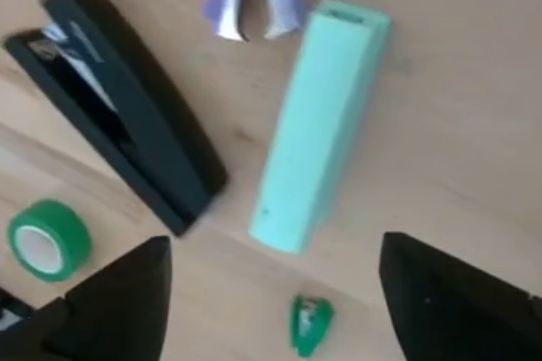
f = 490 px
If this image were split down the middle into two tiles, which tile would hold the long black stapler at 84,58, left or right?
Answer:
left
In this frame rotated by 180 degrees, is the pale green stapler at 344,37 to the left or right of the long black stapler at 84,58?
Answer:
left
